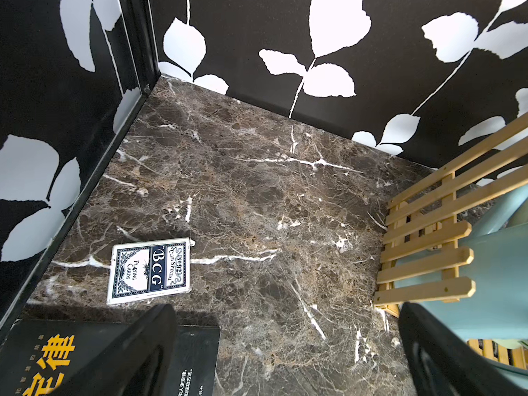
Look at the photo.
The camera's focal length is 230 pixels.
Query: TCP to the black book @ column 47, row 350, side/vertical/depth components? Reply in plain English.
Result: Measured from the fingertips in the gripper frame, the black book @ column 47, row 350 lies 24.1 centimetres left, 16.1 centimetres down and 7.6 centimetres forward.
